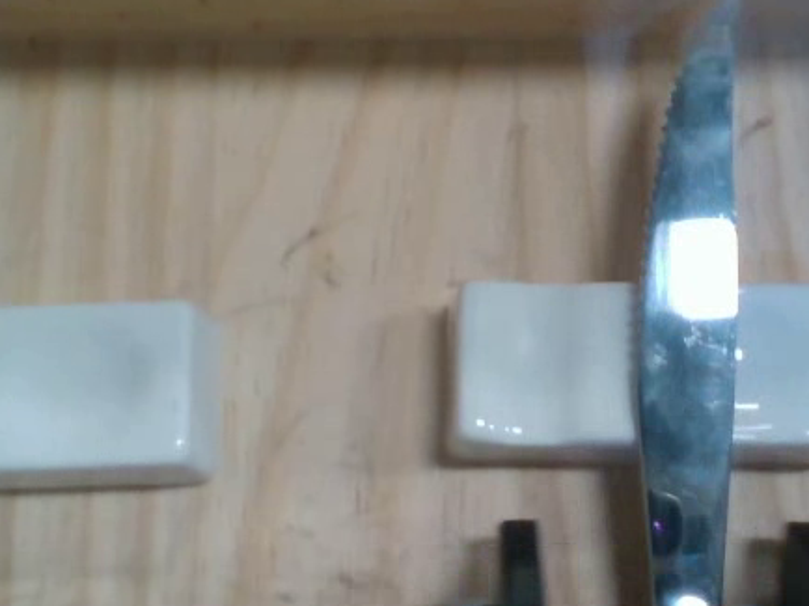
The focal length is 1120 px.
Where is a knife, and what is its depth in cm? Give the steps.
Pixel: (688, 291)
Edges: (638, 372), (735, 374)
Size in pixels = sqrt((735 - 638)^2 + (374 - 372)^2) = 97 px
Physical size ≈ 1.7 cm
Distance from the camera = focal length * physical size / size in pixels = 1120 * 1.7 / 97 = 19.6 cm
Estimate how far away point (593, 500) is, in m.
0.211
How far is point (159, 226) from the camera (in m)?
0.226
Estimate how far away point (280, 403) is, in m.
0.217
